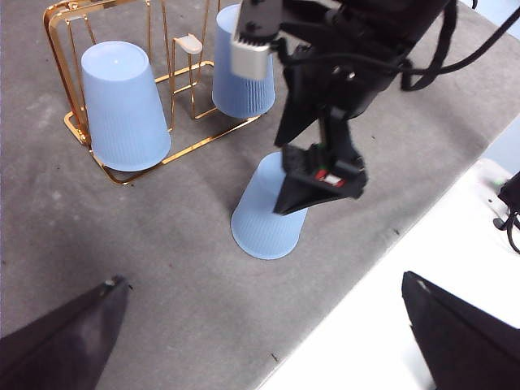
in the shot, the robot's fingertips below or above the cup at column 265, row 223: below
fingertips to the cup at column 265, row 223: 25.5 centimeters
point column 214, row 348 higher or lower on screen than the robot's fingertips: lower
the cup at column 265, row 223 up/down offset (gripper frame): 8.9 centimeters down
